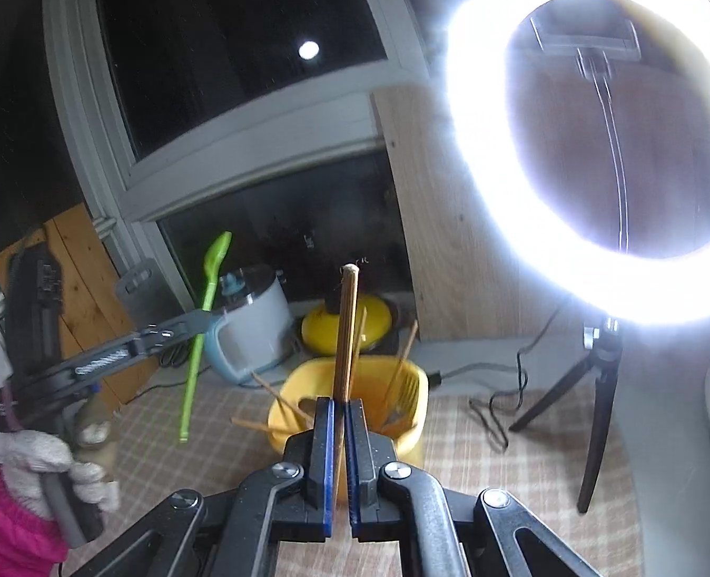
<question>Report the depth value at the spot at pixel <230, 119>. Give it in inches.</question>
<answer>19</answer>
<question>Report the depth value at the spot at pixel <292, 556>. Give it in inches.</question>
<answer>10</answer>
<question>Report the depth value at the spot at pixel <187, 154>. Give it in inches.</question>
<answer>21</answer>
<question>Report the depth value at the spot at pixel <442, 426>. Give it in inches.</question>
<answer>15</answer>
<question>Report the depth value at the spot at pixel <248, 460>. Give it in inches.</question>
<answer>16</answer>
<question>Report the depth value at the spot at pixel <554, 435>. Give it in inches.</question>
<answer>13</answer>
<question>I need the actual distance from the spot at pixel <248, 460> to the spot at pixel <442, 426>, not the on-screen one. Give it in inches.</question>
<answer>11</answer>
